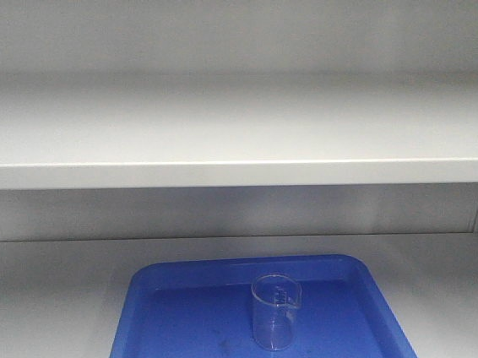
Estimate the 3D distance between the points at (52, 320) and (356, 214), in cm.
49.9
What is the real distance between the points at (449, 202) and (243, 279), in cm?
39.8
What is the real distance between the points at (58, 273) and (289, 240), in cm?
37.2
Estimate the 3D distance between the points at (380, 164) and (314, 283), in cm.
34.4
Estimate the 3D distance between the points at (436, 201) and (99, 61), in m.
0.599
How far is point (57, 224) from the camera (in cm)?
71.7
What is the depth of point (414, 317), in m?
0.550
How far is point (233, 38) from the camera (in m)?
0.603
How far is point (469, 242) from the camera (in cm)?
71.5
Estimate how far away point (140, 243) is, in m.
0.709
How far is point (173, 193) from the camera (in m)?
0.702
